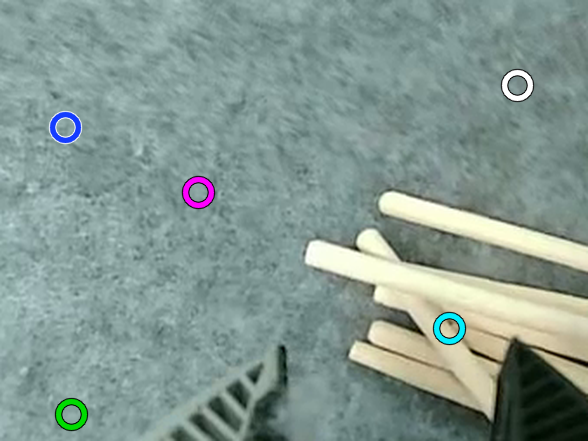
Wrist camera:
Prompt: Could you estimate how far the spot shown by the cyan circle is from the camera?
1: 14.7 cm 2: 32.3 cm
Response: 1

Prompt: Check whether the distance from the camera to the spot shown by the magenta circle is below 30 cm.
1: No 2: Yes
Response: 2

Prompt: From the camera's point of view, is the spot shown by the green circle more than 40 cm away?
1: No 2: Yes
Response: 1

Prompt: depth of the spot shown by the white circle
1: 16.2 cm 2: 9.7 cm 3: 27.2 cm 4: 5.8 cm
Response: 1

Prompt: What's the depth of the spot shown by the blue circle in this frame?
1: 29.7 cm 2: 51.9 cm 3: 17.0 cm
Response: 3

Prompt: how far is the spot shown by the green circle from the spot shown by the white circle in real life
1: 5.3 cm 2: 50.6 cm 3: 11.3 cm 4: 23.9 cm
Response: 3

